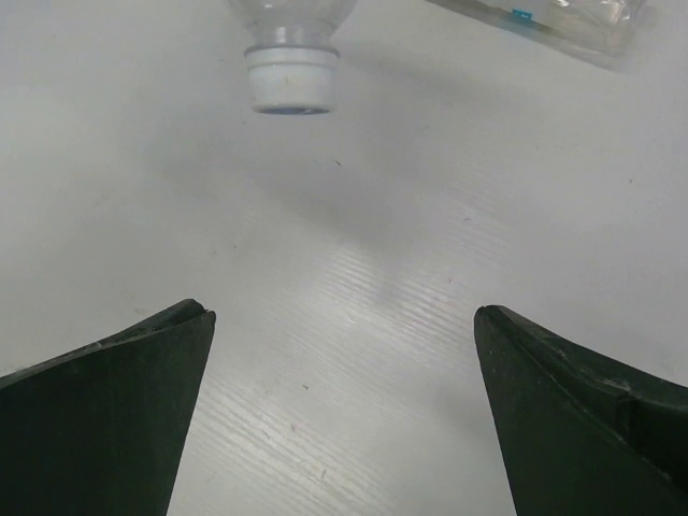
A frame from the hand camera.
Q1. What is the depth value of point (63, 263), in centimetres? Answer in JSON.
A1. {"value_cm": 38.1}

Q2. In this image, which is closer: point (649, 233) or point (26, 337)? Answer in JSON.
A2. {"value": "point (649, 233)"}

Q3. How much further from the camera does point (114, 185) appear to be than point (384, 405), in centimetres? Answer in JSON.
A3. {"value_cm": 8.4}

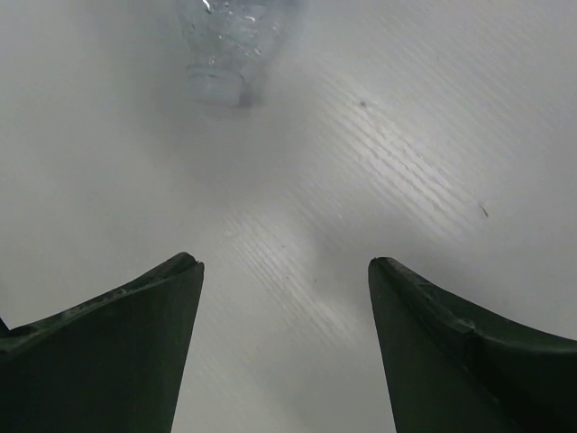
Q4. What is the depth value of point (319, 357), in centimetres? Answer in JSON.
A4. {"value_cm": 23.4}

Q5. In this image, which is closer: point (191, 74) or point (81, 55)? Answer in JSON.
A5. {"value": "point (191, 74)"}

Q6. How much further from the camera does point (33, 290) appear to be than point (187, 337), in centimetres? Answer in JSON.
A6. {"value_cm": 16.2}

